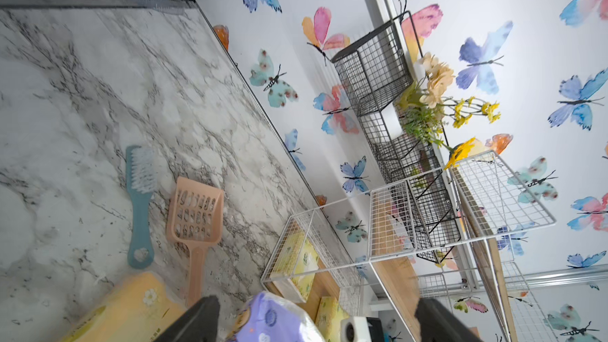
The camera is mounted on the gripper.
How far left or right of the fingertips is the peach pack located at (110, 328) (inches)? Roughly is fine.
left 8
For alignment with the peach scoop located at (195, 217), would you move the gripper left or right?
left
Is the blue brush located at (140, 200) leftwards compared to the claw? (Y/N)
Y.
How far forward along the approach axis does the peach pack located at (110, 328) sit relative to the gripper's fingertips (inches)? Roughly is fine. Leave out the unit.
3
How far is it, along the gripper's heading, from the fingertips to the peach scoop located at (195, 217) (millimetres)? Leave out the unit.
260
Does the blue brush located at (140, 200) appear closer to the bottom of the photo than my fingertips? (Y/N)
N.
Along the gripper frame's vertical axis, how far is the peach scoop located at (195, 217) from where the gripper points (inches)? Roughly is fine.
down 6
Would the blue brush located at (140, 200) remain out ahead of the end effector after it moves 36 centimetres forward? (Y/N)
N.
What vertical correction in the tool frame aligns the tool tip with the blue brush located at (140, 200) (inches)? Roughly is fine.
down 3
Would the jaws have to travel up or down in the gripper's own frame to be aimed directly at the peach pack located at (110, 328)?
down
